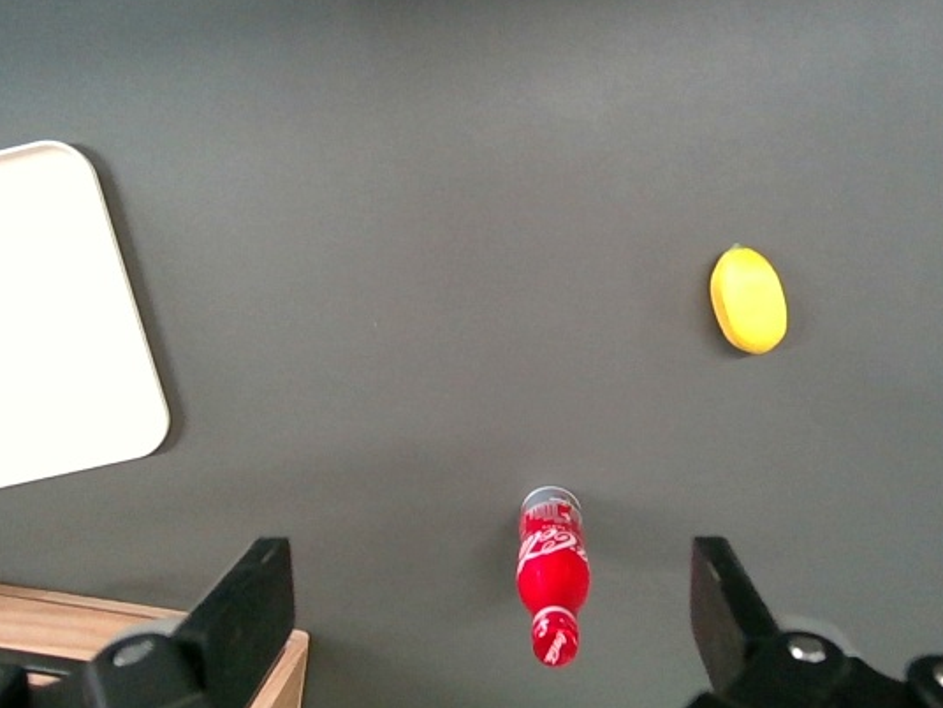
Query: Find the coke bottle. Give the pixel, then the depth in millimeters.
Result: 553,576, 455 mm
